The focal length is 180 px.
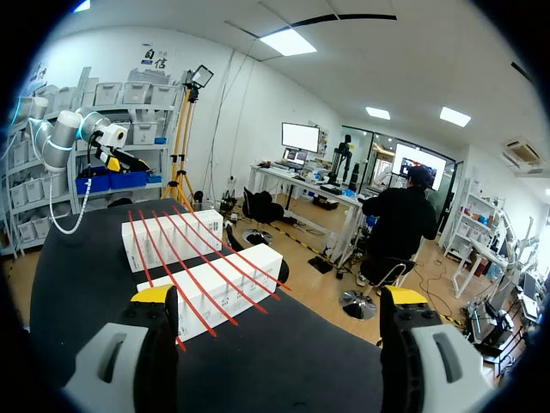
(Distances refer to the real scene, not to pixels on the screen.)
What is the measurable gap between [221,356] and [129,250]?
302 mm

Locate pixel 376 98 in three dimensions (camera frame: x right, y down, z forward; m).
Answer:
(2.029, -2.332, 2.838)

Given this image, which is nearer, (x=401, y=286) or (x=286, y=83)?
(x=401, y=286)

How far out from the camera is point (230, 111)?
8.232 feet

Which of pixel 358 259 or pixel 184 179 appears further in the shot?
pixel 184 179

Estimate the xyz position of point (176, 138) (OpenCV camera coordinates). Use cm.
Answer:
(-106.9, -74.5, 156.1)

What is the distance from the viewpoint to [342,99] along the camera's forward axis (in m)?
3.642

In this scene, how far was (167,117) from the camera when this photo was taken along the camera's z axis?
1733 mm

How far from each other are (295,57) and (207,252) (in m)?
3.064

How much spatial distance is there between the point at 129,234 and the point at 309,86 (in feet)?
14.120

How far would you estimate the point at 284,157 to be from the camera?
2.632 m

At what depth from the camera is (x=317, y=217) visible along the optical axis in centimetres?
336.0

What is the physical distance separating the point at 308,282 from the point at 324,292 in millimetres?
174

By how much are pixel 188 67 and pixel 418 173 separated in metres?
2.897

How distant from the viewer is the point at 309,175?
1.994m

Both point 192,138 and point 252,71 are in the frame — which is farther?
point 252,71

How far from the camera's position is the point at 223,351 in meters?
0.230

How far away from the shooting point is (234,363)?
212mm

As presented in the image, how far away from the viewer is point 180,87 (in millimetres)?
1355

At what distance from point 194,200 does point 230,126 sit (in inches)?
54.41

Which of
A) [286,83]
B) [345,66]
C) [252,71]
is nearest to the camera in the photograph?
[345,66]

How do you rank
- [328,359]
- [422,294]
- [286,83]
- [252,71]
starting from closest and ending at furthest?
[328,359]
[422,294]
[252,71]
[286,83]

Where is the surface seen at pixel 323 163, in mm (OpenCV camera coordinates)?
(1291, -1389, 5071)
